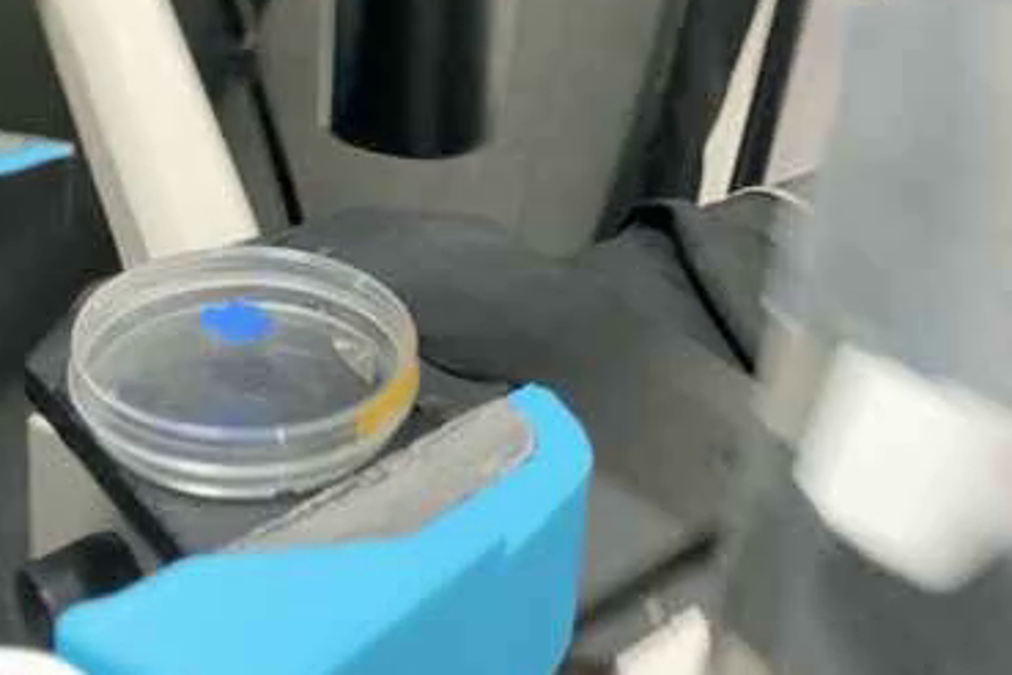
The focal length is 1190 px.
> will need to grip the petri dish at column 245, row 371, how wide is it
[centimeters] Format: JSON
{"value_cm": 8.8}
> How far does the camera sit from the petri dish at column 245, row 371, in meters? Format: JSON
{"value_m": 0.305}
